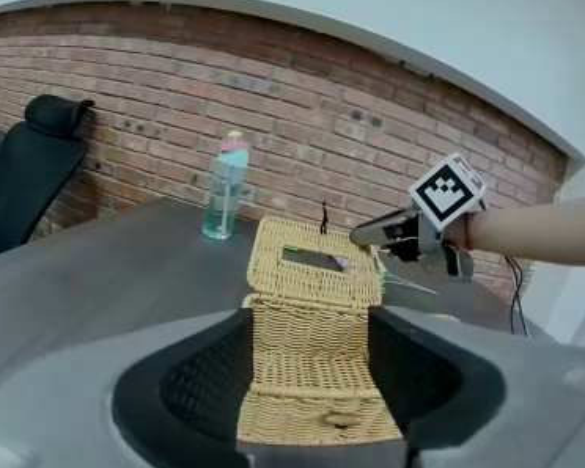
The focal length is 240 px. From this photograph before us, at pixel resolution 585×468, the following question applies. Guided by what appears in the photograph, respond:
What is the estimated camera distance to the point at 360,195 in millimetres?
799

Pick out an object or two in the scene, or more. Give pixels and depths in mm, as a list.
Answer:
- box (305, 399): 174 mm

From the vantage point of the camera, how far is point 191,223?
66.4 cm

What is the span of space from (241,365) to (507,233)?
316 mm

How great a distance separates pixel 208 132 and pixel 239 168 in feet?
0.976

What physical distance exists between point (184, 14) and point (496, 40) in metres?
1.138

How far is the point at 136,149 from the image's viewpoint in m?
0.774

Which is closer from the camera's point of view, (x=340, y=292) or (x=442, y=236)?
(x=442, y=236)

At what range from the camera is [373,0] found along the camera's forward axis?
0.473 meters

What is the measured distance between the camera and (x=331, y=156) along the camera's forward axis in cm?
76.1

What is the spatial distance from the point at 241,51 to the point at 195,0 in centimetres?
24.1

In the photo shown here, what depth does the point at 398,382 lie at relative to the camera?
3.67 inches

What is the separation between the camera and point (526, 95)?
0.524 meters

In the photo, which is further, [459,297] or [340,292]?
[459,297]

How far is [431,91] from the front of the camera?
669mm

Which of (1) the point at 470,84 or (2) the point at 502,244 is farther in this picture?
(1) the point at 470,84

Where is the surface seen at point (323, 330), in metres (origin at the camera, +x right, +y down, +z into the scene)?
(0.038, 0.129, 0.308)

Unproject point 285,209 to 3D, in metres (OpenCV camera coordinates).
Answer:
(-0.025, -0.084, 0.822)
